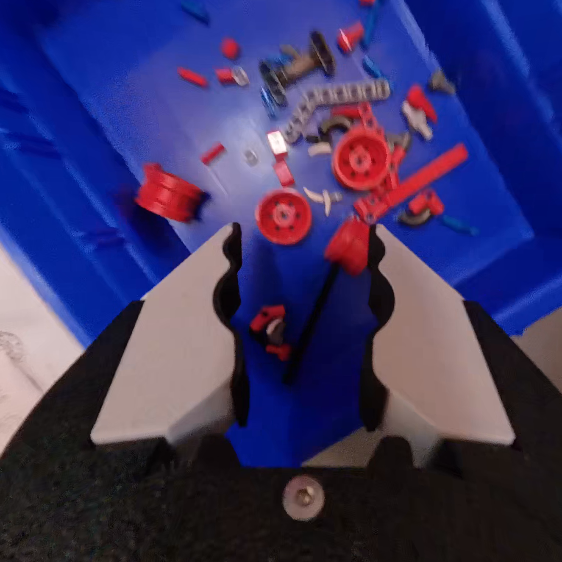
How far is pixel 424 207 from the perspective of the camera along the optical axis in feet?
0.637

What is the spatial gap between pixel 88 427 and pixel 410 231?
0.616 feet

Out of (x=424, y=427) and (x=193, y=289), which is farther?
(x=193, y=289)

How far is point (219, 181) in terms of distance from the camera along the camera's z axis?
8.06 inches

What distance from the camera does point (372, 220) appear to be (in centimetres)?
19.8

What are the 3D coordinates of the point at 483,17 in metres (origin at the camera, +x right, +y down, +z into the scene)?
(0.091, -0.119, 0.139)

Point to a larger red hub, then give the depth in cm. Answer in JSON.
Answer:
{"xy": [360, 159], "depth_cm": 18.8}

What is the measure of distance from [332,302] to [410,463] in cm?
16.0

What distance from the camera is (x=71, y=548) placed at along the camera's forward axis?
0.049 m

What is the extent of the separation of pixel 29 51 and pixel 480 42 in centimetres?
22.6

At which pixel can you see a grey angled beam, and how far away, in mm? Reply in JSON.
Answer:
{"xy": [333, 101], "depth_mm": 184}

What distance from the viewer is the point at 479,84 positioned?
6.47 inches

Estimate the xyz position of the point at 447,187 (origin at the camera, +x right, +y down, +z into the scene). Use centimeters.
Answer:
(10.2, -5.8, 19.6)

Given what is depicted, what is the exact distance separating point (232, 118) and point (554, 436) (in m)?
0.200

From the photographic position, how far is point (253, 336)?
21.9cm

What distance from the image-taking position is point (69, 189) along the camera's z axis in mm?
152

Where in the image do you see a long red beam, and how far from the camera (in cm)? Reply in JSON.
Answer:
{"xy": [423, 180], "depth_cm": 18.9}

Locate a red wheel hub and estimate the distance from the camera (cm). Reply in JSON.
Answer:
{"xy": [283, 216], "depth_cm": 19.8}

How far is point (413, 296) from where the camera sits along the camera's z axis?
9.3cm

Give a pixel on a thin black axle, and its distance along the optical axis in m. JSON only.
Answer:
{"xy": [311, 325], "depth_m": 0.214}

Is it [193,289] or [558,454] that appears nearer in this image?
[558,454]
